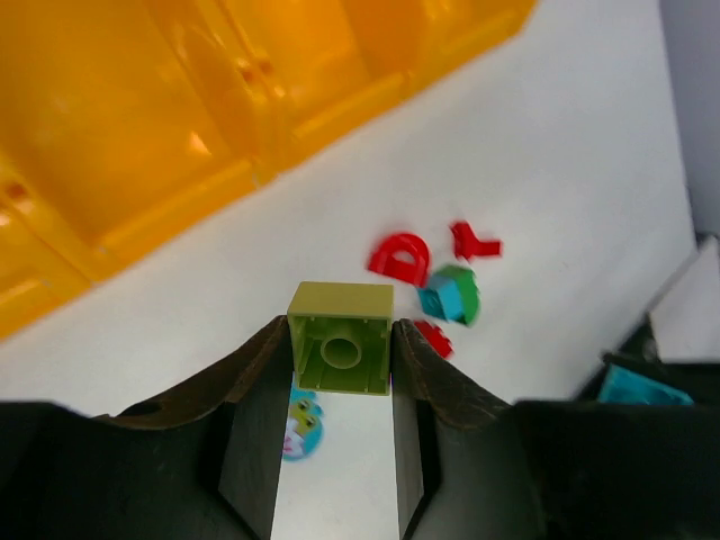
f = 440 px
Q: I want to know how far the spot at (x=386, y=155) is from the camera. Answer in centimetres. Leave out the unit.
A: 34.2
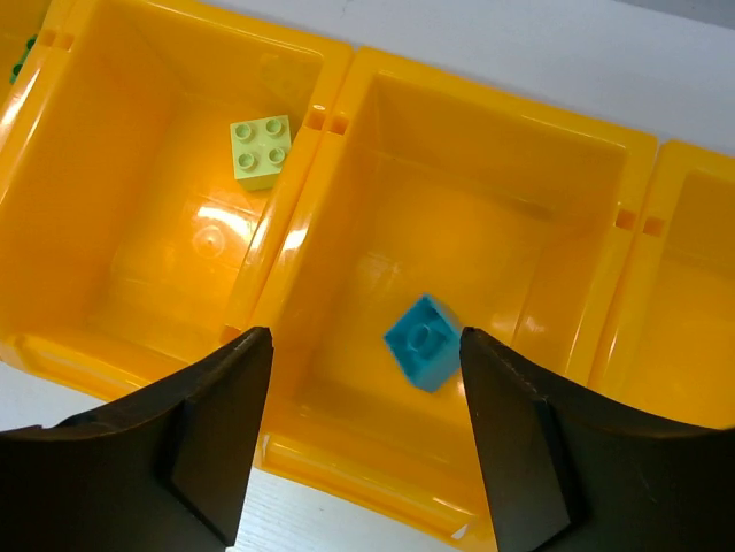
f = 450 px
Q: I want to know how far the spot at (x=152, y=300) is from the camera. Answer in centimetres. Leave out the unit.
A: 24.5
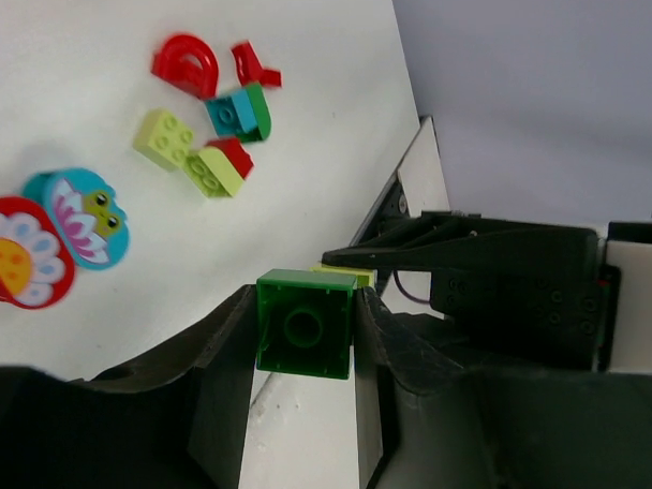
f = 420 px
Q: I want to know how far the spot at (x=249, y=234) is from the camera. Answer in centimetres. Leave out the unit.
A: 39.8
